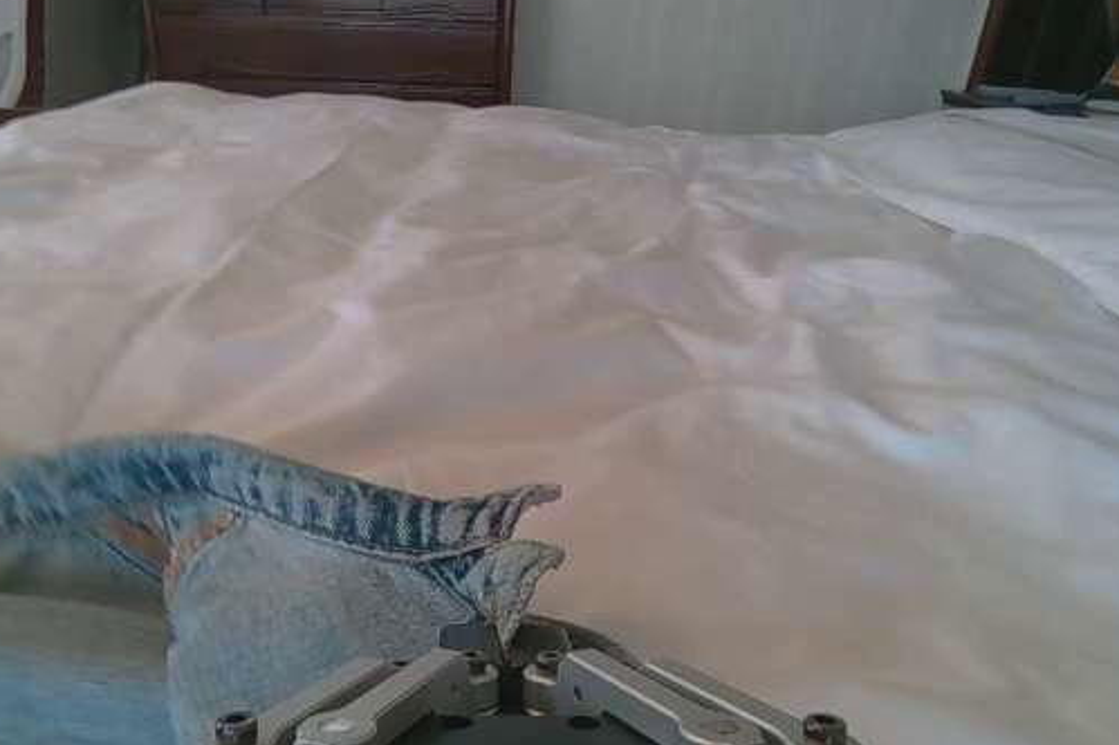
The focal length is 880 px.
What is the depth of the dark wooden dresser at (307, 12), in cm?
269.7
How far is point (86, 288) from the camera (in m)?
0.559
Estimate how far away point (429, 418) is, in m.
0.445
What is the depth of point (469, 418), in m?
0.448
